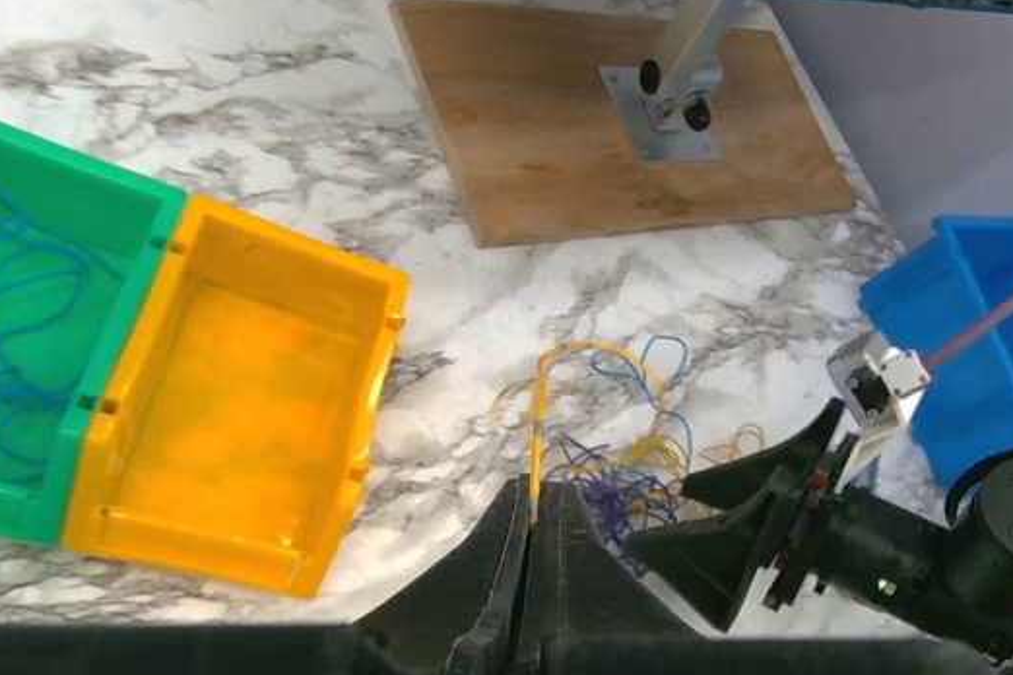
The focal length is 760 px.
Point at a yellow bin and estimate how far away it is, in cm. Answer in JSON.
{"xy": [224, 462], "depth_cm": 42.3}
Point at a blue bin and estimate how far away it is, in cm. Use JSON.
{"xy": [955, 280], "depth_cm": 65.5}
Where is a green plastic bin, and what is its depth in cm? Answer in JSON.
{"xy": [59, 235], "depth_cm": 41.8}
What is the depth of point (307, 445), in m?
0.45
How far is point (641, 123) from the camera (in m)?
0.67
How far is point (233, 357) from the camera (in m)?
0.44
